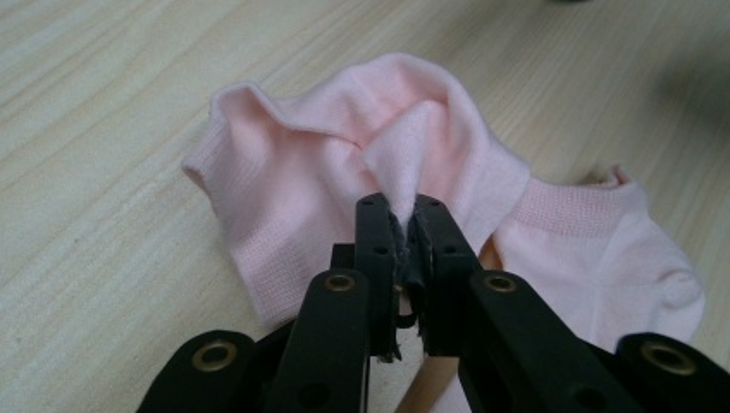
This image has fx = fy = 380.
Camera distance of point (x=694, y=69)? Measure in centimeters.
20.0 cm
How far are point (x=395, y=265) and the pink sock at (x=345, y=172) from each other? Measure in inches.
1.6 in
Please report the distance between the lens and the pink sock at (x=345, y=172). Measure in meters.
0.110 m
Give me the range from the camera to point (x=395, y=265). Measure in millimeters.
77 mm
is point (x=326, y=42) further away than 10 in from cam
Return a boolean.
false
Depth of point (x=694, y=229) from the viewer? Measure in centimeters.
16.6 cm
